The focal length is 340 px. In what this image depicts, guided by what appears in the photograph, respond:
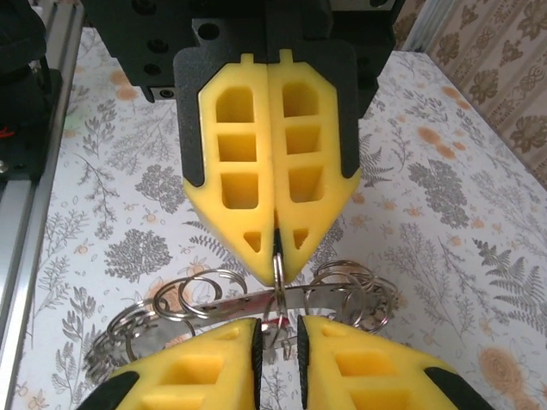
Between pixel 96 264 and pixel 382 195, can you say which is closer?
pixel 96 264

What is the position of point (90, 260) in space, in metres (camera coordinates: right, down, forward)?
(-0.178, 0.054, 0.325)

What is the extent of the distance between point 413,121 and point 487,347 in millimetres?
377

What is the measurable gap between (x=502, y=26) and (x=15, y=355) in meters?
0.870

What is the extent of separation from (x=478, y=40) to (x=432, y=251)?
525 millimetres

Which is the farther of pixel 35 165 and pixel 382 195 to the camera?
pixel 382 195

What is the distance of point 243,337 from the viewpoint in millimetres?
77

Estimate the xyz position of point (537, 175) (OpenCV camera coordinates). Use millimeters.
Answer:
(465, -53, 582)

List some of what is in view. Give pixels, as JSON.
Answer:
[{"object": "keyring", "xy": [338, 287]}]

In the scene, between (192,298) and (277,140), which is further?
(192,298)

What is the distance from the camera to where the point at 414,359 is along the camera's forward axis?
65 millimetres

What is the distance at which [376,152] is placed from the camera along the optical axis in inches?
20.08

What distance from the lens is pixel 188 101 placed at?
0.307 feet

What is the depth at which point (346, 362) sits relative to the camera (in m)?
0.071

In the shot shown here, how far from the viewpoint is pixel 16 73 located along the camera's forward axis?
35.6 centimetres

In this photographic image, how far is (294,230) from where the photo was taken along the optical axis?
97 millimetres

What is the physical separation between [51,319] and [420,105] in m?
0.637

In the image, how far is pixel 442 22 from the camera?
760 mm
